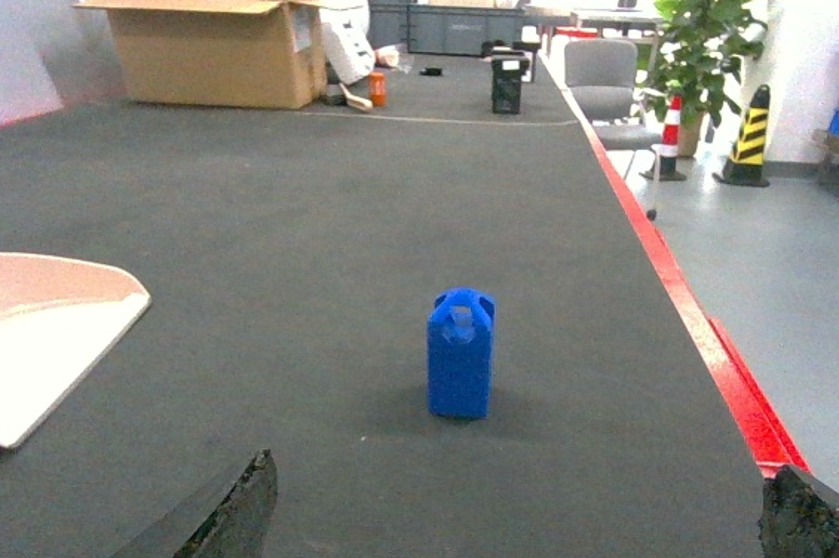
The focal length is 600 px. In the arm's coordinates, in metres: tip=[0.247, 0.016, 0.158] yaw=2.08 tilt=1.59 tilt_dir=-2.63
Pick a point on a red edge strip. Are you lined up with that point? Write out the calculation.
Red edge strip: at (769, 441)
Going straight down, the gripper lands: below the picture
Offset right in the picture ~ 0.209 m
Offset up in the picture ~ 0.276 m
Picture right, in the arm's axes = (cos(yaw), sin(yaw)) = (cos(2.08), sin(2.08)) = (-0.487, 0.873)
Picture up, in the arm's axes = (-sin(yaw), cos(yaw)) = (-0.873, -0.487)
Move = offset right * picture right + offset up * picture up = 0.209 * (-0.487, 0.873) + 0.276 * (-0.873, -0.487) = (-0.343, 0.048) m
New position = tip + move = (0.247, 0.016) + (-0.343, 0.048) = (-0.096, 0.064) m
Length of the move = sqrt((-0.343)**2 + 0.048**2) = 0.346 m
Lined up (within 0.02 m)? 0.346 >= 0.02, so no
